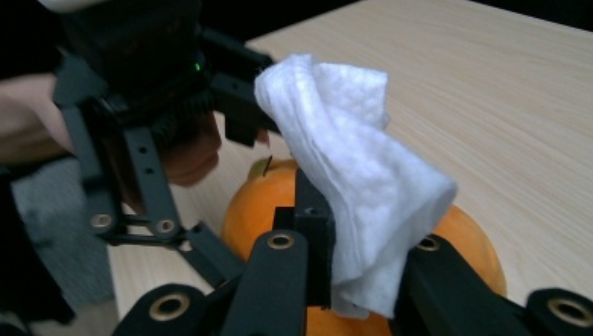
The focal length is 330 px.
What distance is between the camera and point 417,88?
0.371 metres

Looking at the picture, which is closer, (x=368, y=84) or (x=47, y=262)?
(x=368, y=84)

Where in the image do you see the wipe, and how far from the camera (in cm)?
(351,171), 7.1 cm

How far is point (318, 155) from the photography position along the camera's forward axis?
0.251ft

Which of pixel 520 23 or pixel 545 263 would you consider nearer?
pixel 545 263

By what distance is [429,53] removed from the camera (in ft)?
1.381

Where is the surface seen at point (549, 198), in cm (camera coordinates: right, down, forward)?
(19.2, 2.3, 24.7)

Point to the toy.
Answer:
(260, 202)

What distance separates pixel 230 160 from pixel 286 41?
0.856 feet

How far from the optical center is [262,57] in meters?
0.171

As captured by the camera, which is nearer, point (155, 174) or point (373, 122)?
point (373, 122)

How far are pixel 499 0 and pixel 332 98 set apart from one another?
5.178 feet

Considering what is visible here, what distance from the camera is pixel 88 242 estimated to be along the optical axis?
1.147 metres

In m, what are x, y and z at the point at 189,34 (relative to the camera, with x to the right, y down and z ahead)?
(-0.049, -0.062, 0.152)

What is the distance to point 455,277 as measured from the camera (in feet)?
0.201

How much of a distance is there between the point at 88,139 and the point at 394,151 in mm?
120

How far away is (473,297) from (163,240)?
0.350 feet

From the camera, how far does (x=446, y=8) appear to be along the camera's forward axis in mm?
514

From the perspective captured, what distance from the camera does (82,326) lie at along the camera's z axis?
1.015 ft
